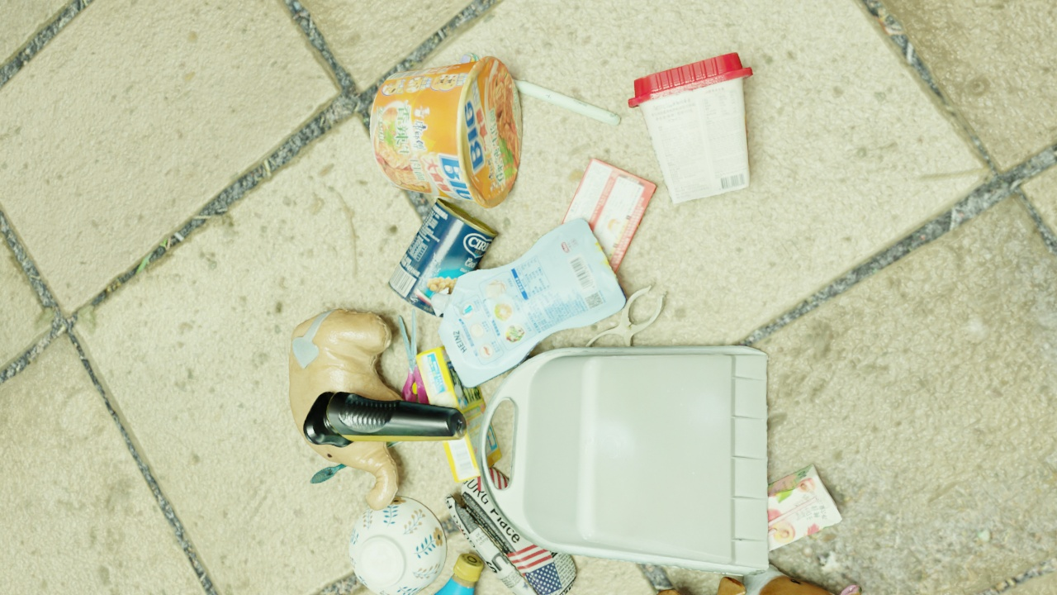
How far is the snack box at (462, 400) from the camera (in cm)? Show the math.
Edges: (437, 347), (479, 474)
Real span ~ 14.5 cm
Apparent span = sqrt((479 - 437)**2 + (474 - 347)**2) = 134 px
Focal length ~ 760 px
Depth = focal length * real span / apparent span = 760 * 14.5 / 134 = 82.2 cm
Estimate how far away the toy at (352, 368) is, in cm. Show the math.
Edges: (365, 312), (372, 509)
Real span ~ 22.2 cm
Apparent span = sqrt((372 - 365)**2 + (509 - 312)**2) = 197 px
Depth = focal length * real span / apparent span = 760 * 22.2 / 197 = 85.6 cm
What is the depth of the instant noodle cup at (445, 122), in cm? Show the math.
Edges: (369, 132), (522, 132)
Real span ~ 15.8 cm
Apparent span = 522 - 369 = 153 px
Depth = focal length * real span / apparent span = 760 * 15.8 / 153 = 78.5 cm
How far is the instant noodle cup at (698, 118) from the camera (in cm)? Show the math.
Edges: (690, 63), (690, 200)
Real span ~ 13.4 cm
Apparent span = 200 - 63 = 137 px
Depth = focal length * real span / apparent span = 760 * 13.4 / 137 = 74.3 cm
